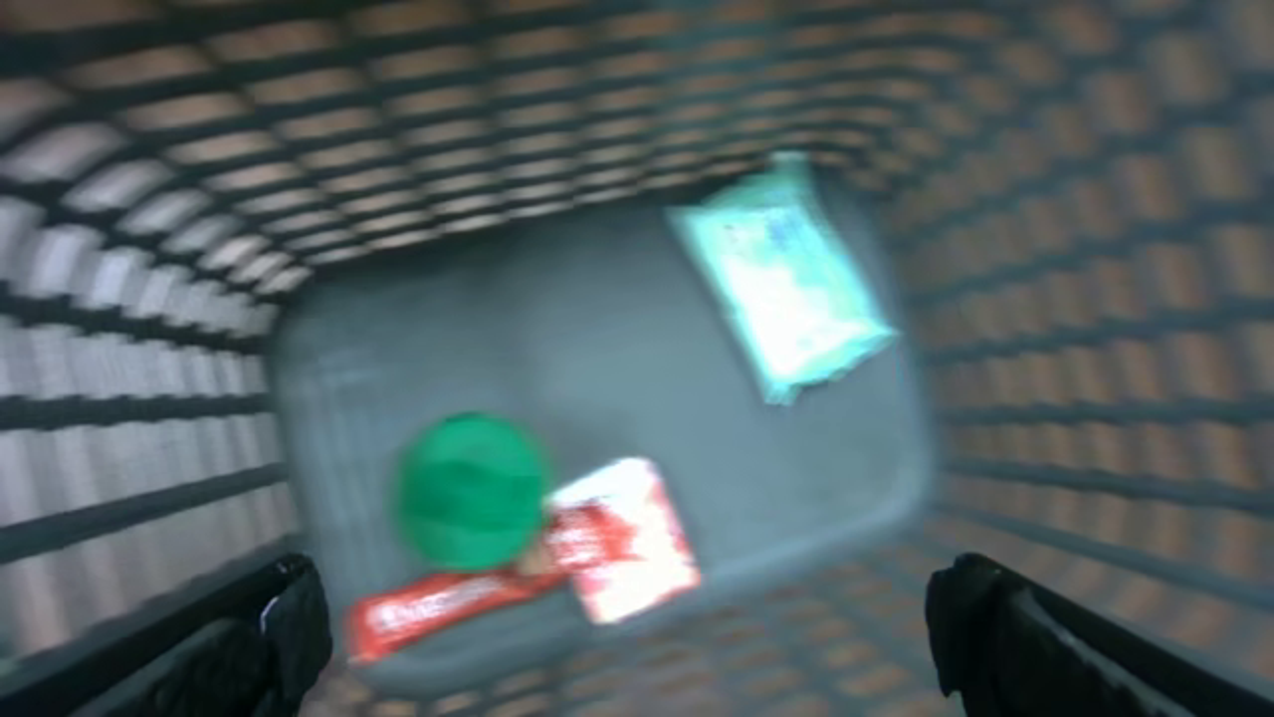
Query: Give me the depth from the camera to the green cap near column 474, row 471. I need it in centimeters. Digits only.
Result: 27.2
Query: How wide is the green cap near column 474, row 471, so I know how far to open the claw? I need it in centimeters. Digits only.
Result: 6.0
